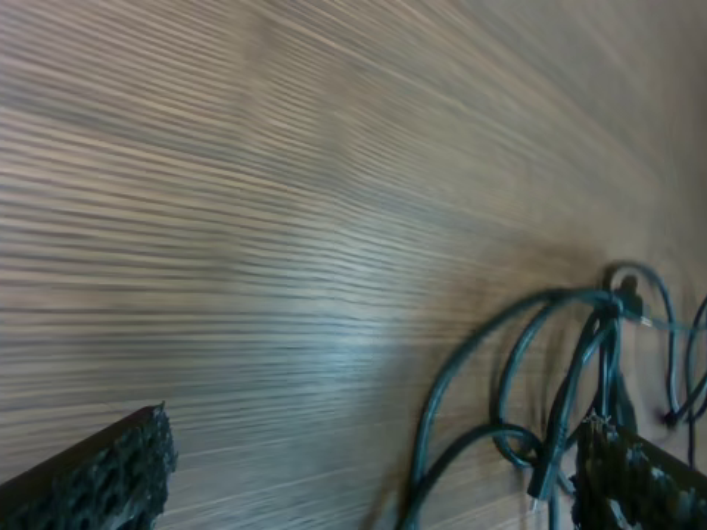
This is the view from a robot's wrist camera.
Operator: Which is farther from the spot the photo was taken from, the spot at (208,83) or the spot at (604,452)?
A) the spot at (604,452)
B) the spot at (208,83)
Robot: B)
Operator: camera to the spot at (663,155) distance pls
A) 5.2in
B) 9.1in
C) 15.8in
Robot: C)
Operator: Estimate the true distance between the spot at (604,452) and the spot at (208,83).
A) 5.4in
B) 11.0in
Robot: A)
